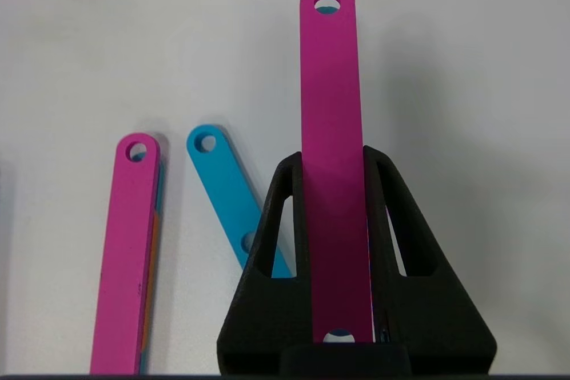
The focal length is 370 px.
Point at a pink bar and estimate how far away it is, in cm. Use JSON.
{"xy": [335, 158], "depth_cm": 12.5}
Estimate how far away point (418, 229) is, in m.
0.098
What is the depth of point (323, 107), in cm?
12.8
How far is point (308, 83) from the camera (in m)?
0.130
